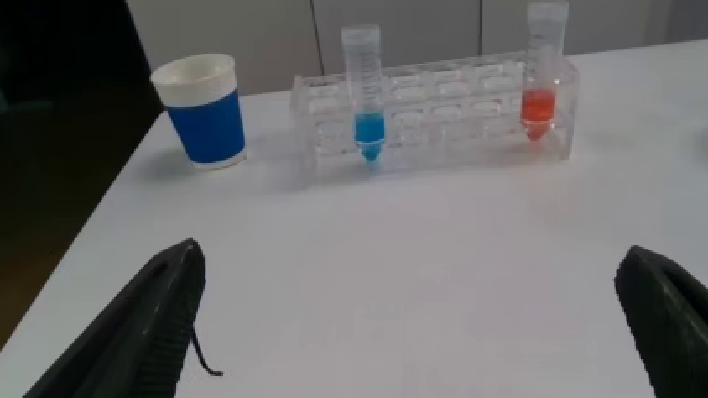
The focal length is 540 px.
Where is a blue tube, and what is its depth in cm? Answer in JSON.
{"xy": [368, 89], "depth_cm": 44.6}
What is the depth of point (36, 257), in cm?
190.4
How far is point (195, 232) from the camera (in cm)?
45.2
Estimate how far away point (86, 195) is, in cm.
220.0
